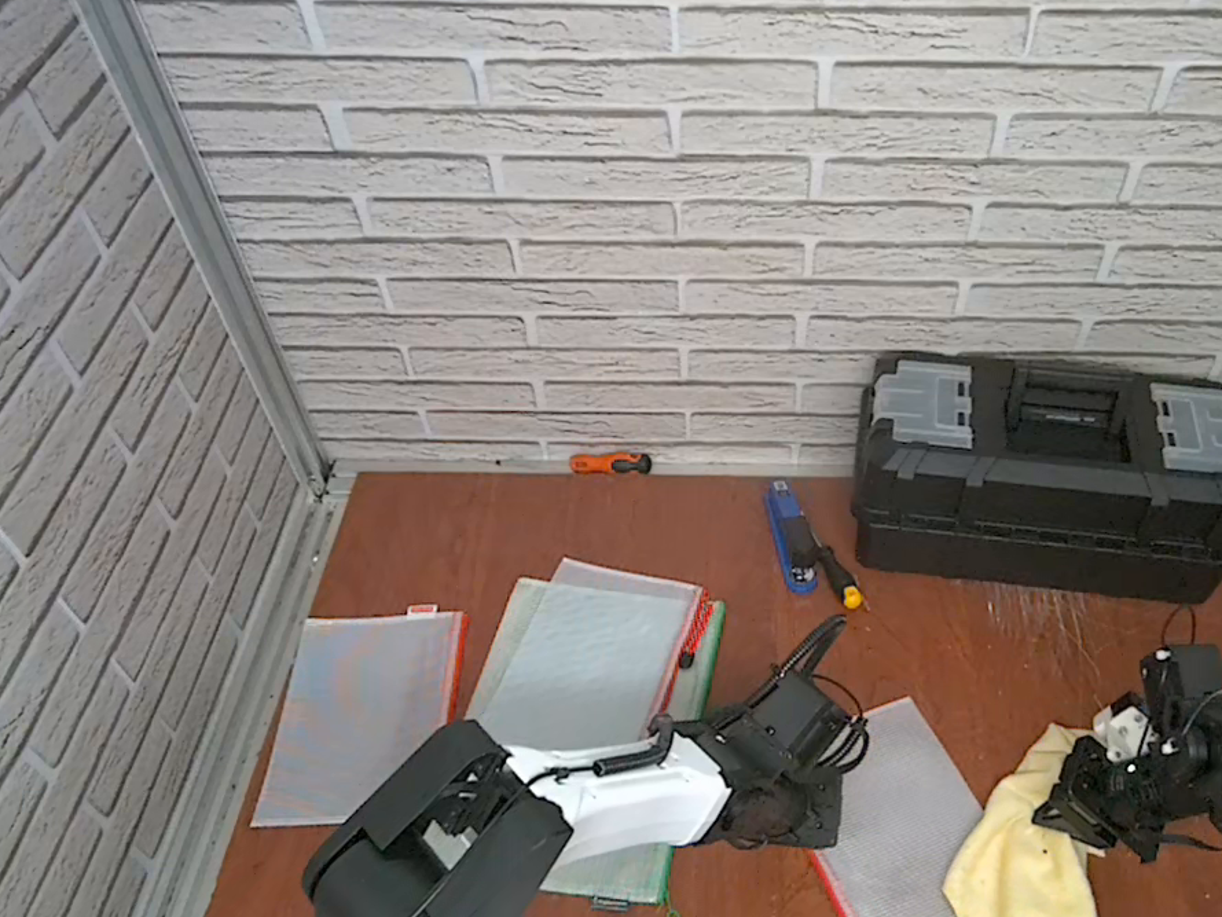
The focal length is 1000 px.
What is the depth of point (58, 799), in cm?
80.9
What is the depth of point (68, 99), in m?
0.809
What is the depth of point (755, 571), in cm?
113.7
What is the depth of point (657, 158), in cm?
96.1
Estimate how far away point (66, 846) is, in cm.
81.7
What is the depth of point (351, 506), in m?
1.207
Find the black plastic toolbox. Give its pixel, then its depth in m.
(973, 466), 1.003 m
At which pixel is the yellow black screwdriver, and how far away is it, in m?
(850, 591), 1.093 m
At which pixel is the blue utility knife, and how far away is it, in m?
(795, 535), 1.158 m
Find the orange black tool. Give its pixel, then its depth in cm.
(579, 463), 123.7 cm
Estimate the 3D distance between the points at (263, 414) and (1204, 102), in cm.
103.7
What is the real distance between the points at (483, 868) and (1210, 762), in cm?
49.7
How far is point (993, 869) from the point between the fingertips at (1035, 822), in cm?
6.0
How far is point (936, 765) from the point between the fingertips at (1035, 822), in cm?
11.1
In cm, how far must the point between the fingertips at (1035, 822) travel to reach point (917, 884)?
12.7
